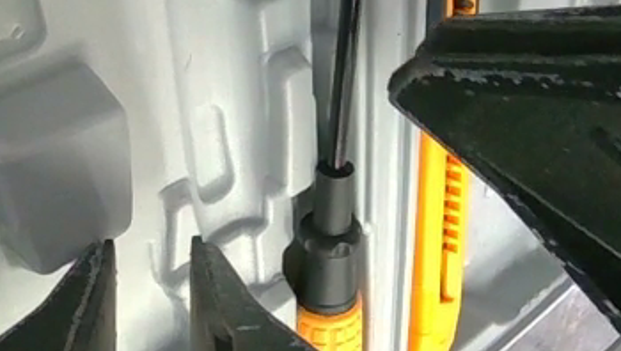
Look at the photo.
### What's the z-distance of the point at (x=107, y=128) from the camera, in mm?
Its depth is about 136 mm.

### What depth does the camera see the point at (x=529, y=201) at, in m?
Its depth is about 0.153 m.

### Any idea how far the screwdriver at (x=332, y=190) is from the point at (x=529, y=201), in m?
That's roughly 0.051 m.

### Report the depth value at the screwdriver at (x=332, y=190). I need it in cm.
Roughly 18.9 cm.

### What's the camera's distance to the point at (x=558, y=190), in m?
I'd say 0.150 m.

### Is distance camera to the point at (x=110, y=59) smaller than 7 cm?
no

